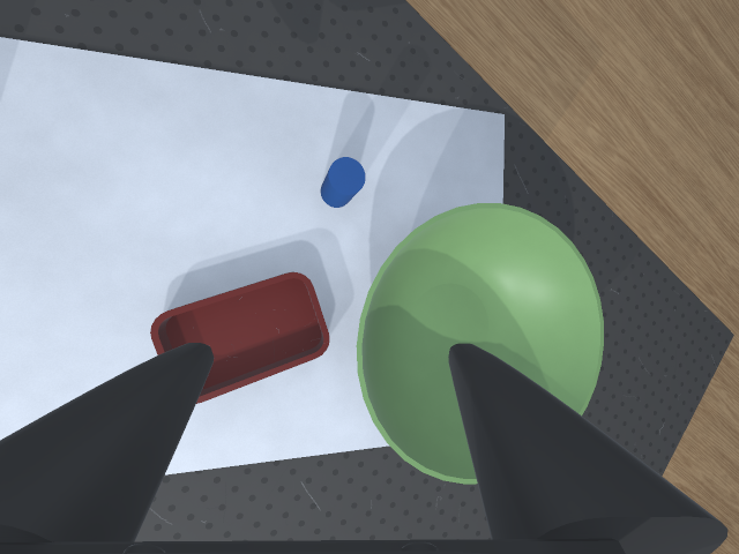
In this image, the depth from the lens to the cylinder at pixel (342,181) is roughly 19.1 centimetres.
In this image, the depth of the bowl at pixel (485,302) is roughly 25.8 centimetres.
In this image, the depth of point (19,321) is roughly 18.7 centimetres.
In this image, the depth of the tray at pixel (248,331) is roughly 21.6 centimetres.
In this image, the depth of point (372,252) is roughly 23.9 centimetres.
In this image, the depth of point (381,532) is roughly 24.7 centimetres.
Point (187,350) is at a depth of 9.2 centimetres.
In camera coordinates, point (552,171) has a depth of 28.0 centimetres.
